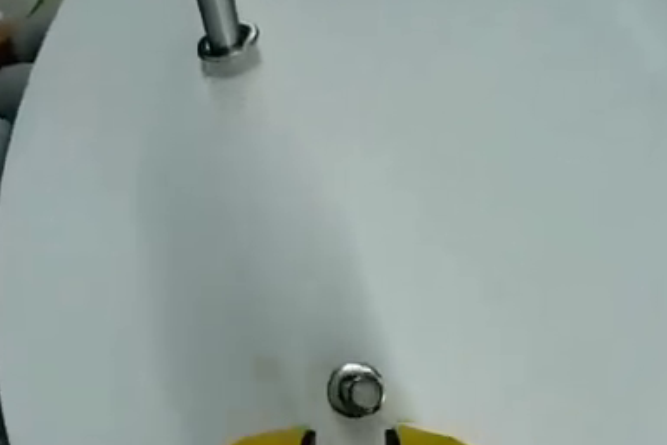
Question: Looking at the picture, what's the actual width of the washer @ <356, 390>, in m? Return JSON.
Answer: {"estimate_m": 0.021}

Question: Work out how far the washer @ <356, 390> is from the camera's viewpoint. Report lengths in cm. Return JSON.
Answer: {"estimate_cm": 13.3}

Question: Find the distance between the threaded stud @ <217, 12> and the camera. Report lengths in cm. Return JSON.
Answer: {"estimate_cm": 15.0}

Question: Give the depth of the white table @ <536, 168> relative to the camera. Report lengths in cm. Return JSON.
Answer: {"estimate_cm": 16.5}

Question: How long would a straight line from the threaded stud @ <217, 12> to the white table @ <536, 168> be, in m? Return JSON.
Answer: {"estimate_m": 0.185}

